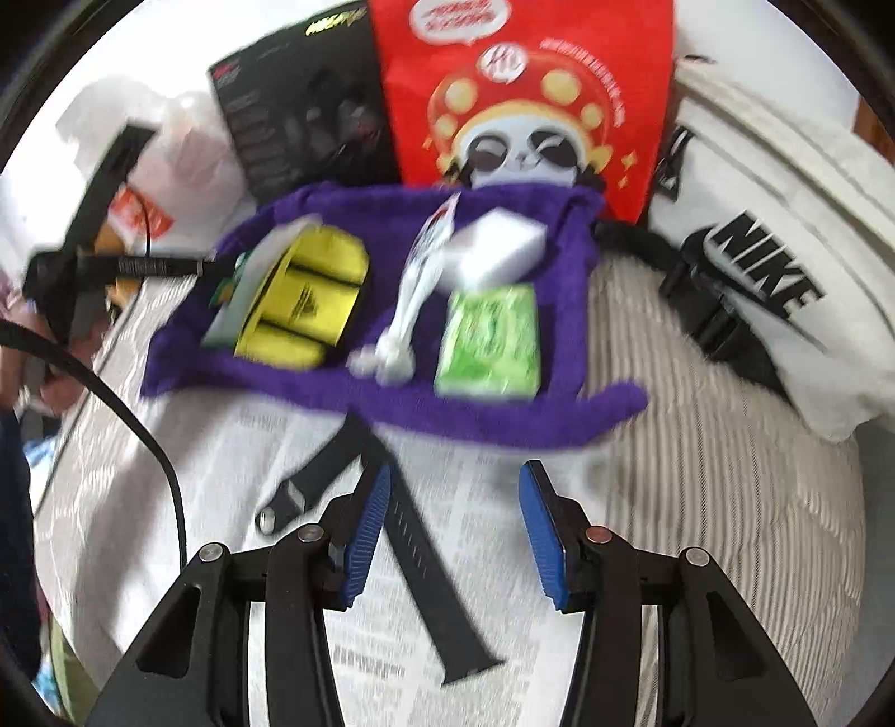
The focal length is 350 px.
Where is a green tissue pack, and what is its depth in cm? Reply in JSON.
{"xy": [489, 357], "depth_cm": 17.3}
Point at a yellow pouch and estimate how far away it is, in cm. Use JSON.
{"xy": [306, 301], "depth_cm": 22.0}
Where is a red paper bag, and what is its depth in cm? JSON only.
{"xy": [498, 91], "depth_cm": 19.6}
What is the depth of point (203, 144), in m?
0.254
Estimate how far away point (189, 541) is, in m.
0.160
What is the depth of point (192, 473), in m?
0.187
